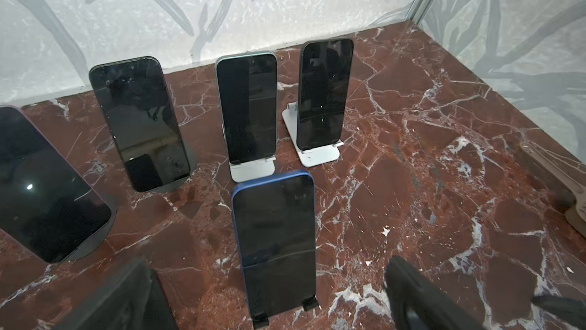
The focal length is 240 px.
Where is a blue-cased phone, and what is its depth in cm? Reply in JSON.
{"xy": [272, 202], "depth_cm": 19.9}
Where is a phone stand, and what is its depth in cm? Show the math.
Pixel: (260, 168)
Endpoints: (230, 174), (274, 165)
Size in pixels = √((274 - 230)² + (174 - 165)²) = 45 px
True size ≈ 6.7 cm
Distance = focal length × true size / size in pixels = 240 × 6.7 / 45 = 35.7 cm
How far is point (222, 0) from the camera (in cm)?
45.9
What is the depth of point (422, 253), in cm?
32.1
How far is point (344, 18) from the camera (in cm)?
60.7
